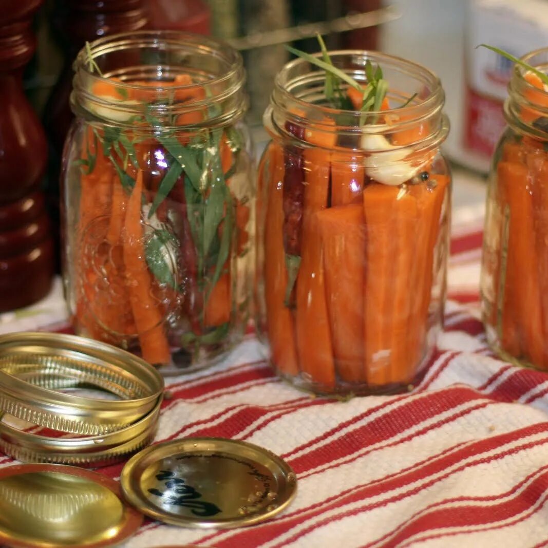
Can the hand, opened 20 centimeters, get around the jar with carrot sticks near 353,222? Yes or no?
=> Yes
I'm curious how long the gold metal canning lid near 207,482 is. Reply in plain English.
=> The estimate for the length of the gold metal canning lid near 207,482 is 6 centimeters.
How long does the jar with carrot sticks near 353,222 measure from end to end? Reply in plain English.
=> The longest side of the jar with carrot sticks near 353,222 is approximately 14 centimeters.
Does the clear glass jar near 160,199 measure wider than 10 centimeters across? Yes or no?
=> No
